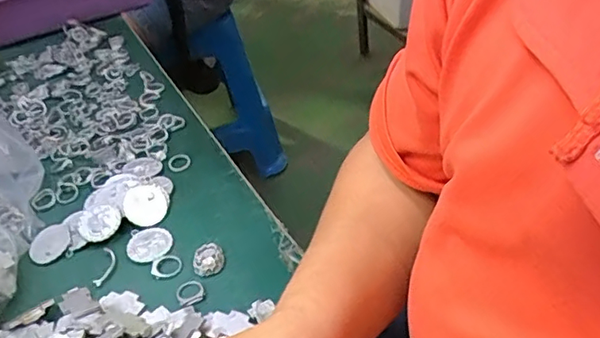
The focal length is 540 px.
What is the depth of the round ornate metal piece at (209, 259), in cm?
44.3
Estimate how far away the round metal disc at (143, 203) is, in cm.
48.8
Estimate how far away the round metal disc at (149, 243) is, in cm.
46.1
